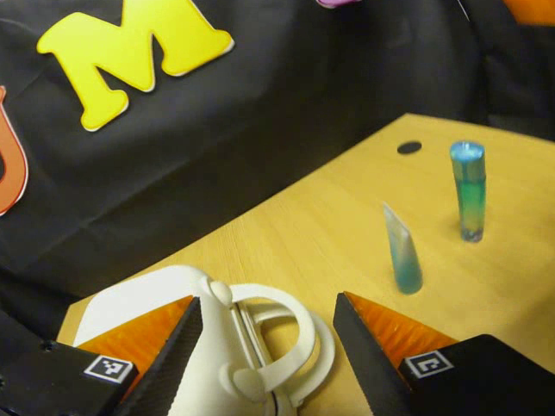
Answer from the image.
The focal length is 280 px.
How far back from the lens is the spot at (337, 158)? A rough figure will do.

56 cm

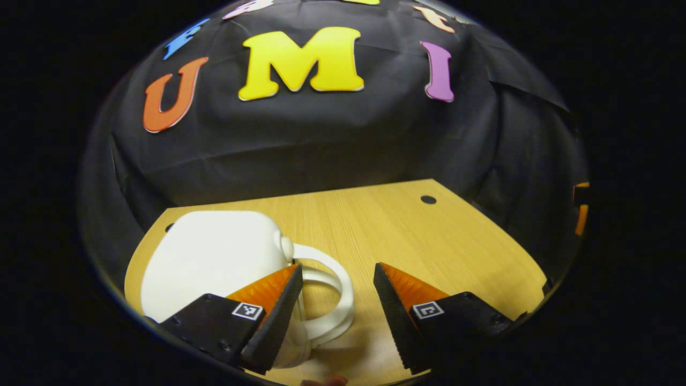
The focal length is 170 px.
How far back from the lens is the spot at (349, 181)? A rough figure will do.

53 cm

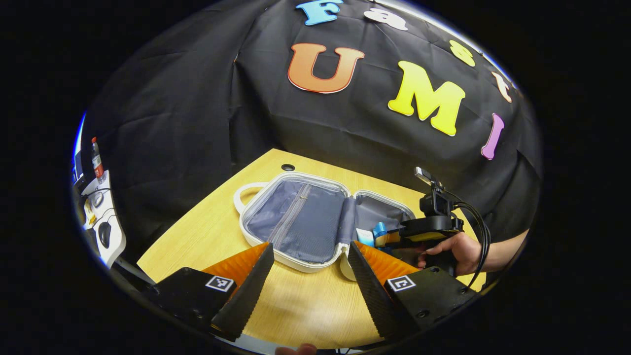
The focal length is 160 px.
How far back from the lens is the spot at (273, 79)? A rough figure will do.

50 cm

